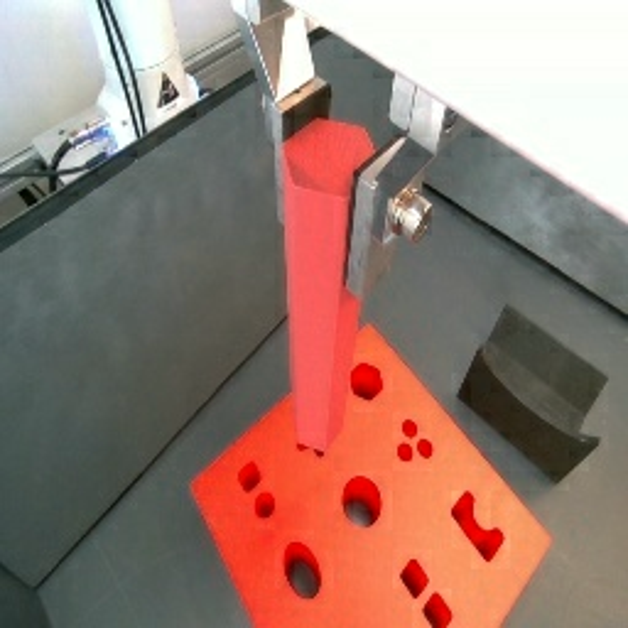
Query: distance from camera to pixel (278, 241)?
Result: 49.1 centimeters
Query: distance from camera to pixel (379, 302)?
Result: 51.6 centimeters
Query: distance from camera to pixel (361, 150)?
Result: 13.1 centimeters
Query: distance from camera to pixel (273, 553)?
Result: 32.4 centimeters
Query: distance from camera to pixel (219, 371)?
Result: 45.0 centimeters
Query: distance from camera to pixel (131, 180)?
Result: 39.5 centimeters
